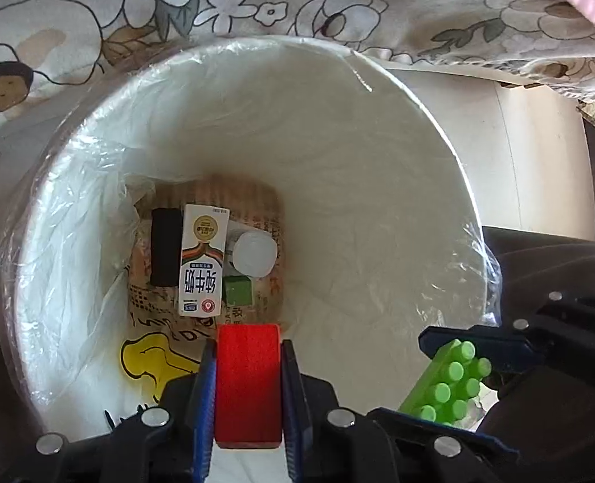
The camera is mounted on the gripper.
In this picture, how far from the camera is point <126, 356>?
a) 0.23m
b) 0.45m
c) 0.06m
d) 0.12m
Answer: a
Give me the depth of the bin near <447, 161>.
a) 0.18m
b) 0.08m
c) 0.12m
Answer: a
Find the real distance, not the image one, between point <341, 27> and the bin near <447, 161>.
a) 0.31m
b) 0.17m
c) 0.09m
Answer: c
How far into the scene is point <187, 275>, counting from the camera?
a) 0.36m
b) 0.68m
Answer: a
Who's farther from the camera here, point <341, 27> or point <72, 472>?
a) point <72, 472>
b) point <341, 27>
Answer: b
depth from camera for point <90, 31>
a) 0.05m
b) 0.09m
Answer: b
What's the z-distance of point <162, 64> from the camera?
a) 0.11m
b) 0.16m
c) 0.05m
d) 0.08m
Answer: a
